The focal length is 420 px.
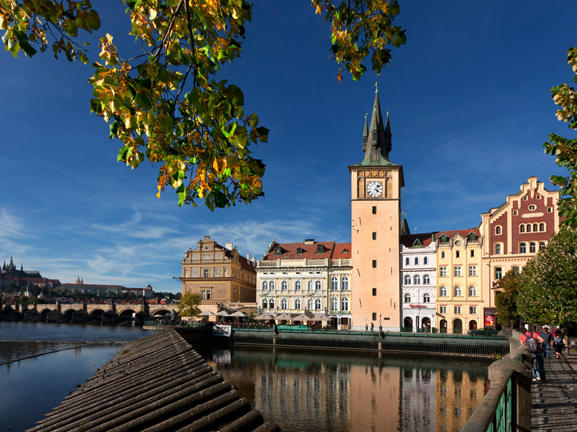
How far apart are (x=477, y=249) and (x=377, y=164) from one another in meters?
16.9

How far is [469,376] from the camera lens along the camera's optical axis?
99.5ft

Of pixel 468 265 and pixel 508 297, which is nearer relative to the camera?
pixel 508 297

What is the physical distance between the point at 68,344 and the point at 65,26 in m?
49.7

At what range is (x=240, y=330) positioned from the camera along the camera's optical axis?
1956 inches

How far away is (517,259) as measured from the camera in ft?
155

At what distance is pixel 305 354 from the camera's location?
42.4 metres

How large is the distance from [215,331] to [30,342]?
784 inches

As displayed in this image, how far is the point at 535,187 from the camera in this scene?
4749cm

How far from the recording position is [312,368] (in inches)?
1319

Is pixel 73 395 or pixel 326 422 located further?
pixel 326 422

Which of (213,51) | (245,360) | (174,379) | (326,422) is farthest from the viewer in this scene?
(245,360)

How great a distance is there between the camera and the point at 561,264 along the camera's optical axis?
22.2 metres

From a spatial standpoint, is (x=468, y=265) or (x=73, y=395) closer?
(x=73, y=395)

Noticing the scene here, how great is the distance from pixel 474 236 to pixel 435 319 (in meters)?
11.1

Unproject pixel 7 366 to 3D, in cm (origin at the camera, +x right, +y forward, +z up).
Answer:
(-2002, 2969, -1076)

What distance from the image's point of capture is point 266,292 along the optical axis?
60.0 m

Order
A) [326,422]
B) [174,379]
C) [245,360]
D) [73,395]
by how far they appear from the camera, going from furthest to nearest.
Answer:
1. [245,360]
2. [326,422]
3. [73,395]
4. [174,379]

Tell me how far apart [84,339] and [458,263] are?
154 ft

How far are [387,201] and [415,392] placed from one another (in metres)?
33.5

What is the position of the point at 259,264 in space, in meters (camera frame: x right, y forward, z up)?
(-4.22, 60.75, -7.09)

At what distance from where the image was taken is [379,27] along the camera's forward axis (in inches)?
189

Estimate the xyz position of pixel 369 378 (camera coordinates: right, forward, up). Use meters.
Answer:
(5.82, 29.83, -11.60)
